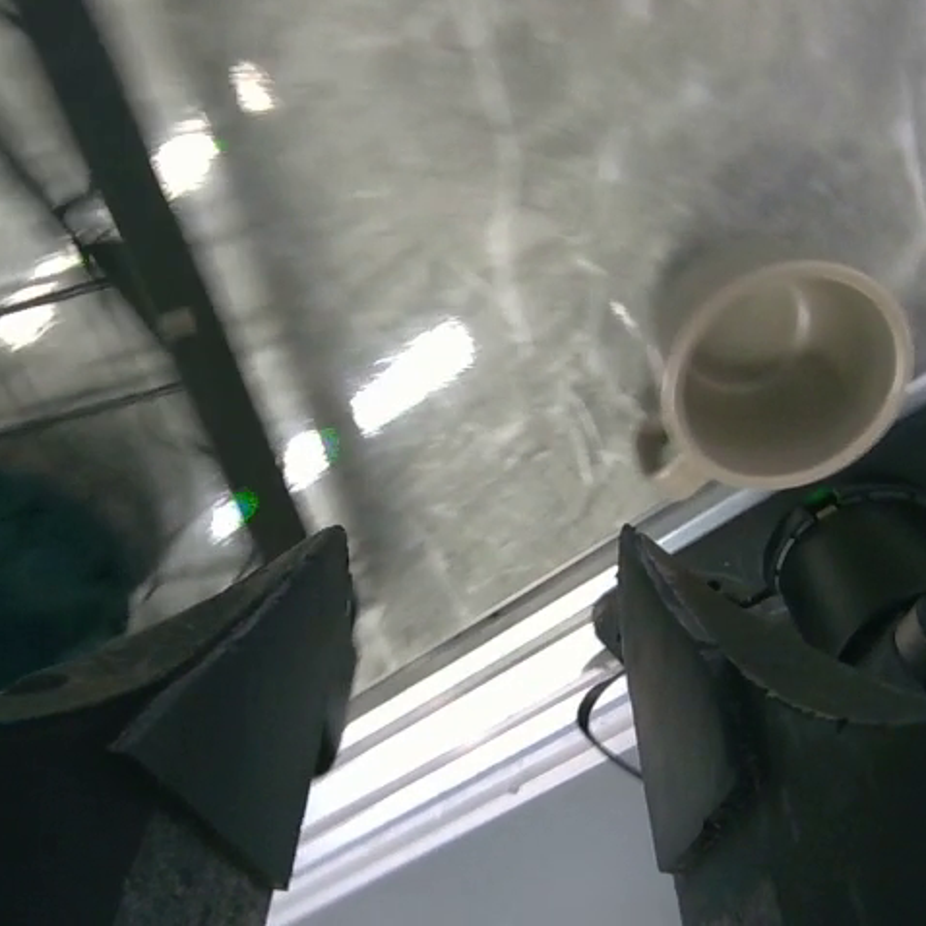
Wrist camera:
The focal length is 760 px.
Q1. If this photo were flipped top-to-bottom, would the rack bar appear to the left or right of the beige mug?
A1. Left.

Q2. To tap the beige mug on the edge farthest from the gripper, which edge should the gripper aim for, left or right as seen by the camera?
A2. Right.

